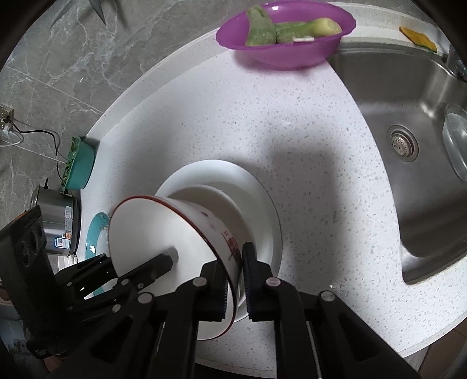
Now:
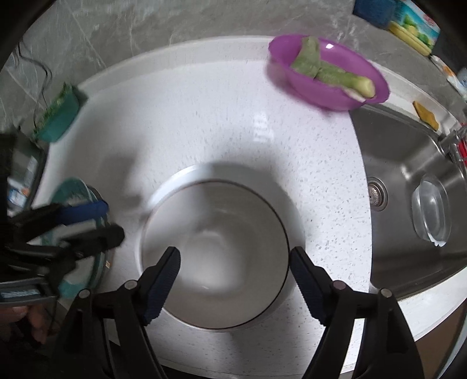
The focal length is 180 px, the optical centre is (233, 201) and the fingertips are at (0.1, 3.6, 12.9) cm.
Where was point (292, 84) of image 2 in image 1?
[257, 59]
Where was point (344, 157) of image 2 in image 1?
[334, 110]
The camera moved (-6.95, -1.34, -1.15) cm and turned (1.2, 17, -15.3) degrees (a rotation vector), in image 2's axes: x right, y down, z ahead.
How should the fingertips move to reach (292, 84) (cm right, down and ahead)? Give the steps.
In image 1: (257, 59)
Lens distortion: noticeable, but triangulation still works here
Without the rotation = (257, 59) rotated by (-1.2, -17, 15.3) degrees = (239, 72)
Parallax in x = 239 - 292 = -53 px
Pixels from centre = 239 - 233 = 6 px
Depth = (focal length * move right - pixels from centre * move ahead) / parallax = (180 * (-6.95) - 6 * (-1.15)) / (-53) = (-1251 - (-6.9)) / (-53) = -1244.1 / (-53) = 23.5 cm
Right of the camera: about 9.5 cm
Down from the camera: about -19.3 cm
From the fingertips = (right, down, depth) - fingertips = (9.5, -19.3, 23.5) - (0.1, 3.6, 12.9) = (9.4, -22.9, 10.6) cm
Would closing now pinch that exact spot? no
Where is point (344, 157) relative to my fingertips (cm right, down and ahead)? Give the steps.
In image 1: (334, 110)
Lens distortion: noticeable, but triangulation still works here
Without the rotation = (334, 110) rotated by (-1.2, -17, 15.3) degrees = (289, 145)
Parallax in x = 289 - 344 = -55 px
Pixels from centre = 289 - 233 = 56 px
Depth = (focal length * move right - pixels from centre * move ahead) / parallax = (180 * (-6.95) - 56 * (-1.15)) / (-55) = (-1251 - (-64.4)) / (-55) = -1186.6 / (-55) = 21.6 cm
Right of the camera: about 15.8 cm
Down from the camera: about -6.4 cm
From the fingertips = (right, down, depth) - fingertips = (15.8, -6.4, 21.6) - (0.1, 3.6, 12.9) = (15.7, -10.0, 8.7) cm
Would closing now pinch that exact spot? no
